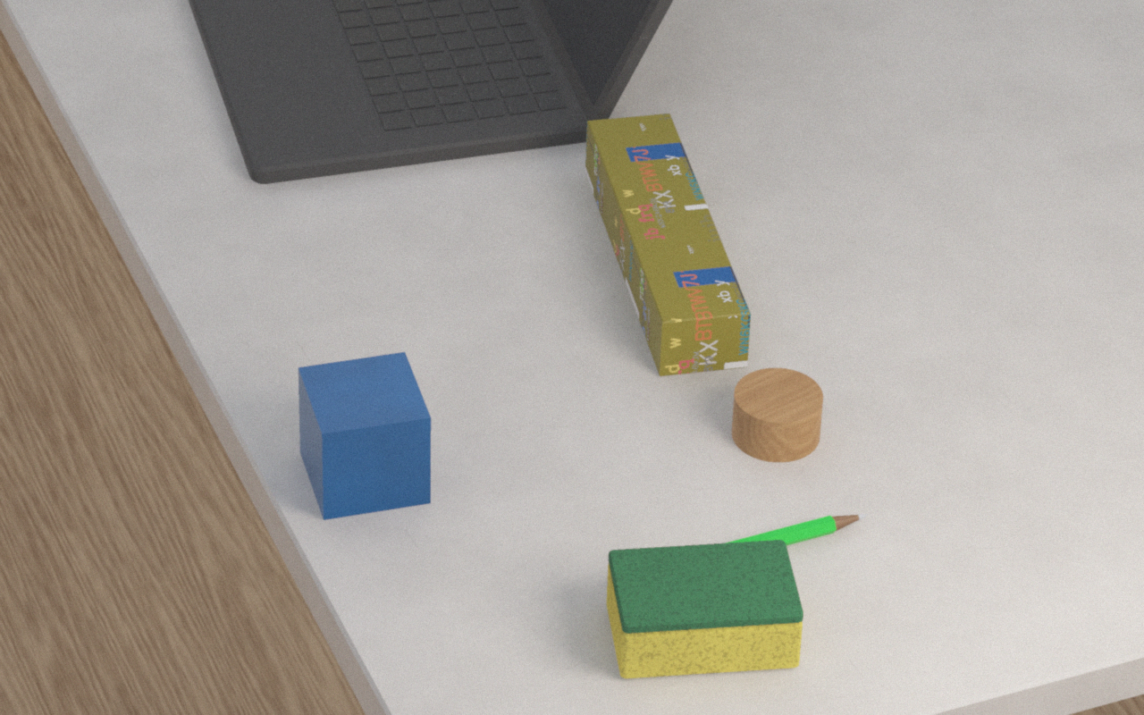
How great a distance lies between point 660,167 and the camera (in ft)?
7.131

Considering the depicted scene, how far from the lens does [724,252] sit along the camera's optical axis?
2.109m

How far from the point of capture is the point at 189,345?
209.4 cm

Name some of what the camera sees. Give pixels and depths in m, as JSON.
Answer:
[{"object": "box", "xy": [667, 246], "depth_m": 2.113}, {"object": "sponge", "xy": [703, 609], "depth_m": 1.873}]

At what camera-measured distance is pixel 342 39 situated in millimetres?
2319

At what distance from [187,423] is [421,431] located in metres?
1.518

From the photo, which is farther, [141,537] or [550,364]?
[141,537]

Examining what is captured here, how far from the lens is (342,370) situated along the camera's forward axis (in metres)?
1.984

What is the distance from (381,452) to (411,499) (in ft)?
0.124

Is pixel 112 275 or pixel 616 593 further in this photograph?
pixel 112 275

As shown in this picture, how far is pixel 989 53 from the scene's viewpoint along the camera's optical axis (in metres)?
2.348

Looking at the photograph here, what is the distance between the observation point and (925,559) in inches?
77.33

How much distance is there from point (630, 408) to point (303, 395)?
0.617ft

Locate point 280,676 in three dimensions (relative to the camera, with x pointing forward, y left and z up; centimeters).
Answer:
(318.6, 24.5, -26.7)

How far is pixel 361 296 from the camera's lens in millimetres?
2132

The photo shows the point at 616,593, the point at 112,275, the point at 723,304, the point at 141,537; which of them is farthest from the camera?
the point at 112,275

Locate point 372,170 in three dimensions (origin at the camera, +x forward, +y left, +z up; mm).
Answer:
(2230, 117, 110)

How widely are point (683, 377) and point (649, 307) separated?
0.141 feet
